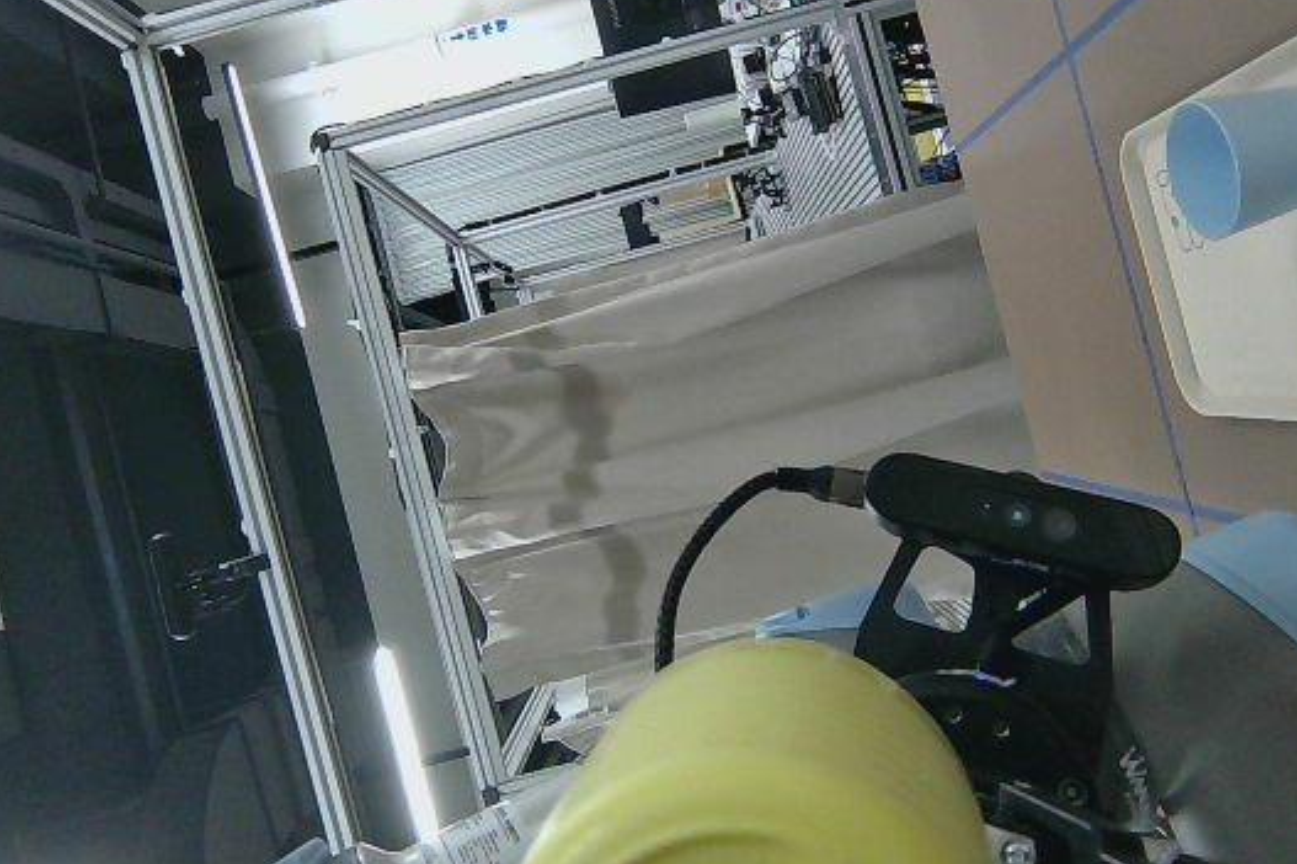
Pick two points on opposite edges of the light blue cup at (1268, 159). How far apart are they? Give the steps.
Actual size: about 6.7 cm
Endpoints: (1255, 93), (1280, 216)
Size in pixels = sqrt((1280 - 1255)^2 + (216 - 93)^2) = 126 px
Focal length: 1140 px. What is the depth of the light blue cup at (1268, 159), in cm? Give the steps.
Depth = focal length * actual size / size in pixels = 1140 * 6.7 / 126 = 60.6 cm
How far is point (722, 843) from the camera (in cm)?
16.0
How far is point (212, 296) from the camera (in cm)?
135.5
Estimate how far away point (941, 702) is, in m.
0.305
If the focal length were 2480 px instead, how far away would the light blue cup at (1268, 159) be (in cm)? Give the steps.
Depth = focal length * actual size / size in pixels = 2480 * 6.7 / 126 = 131.9 cm
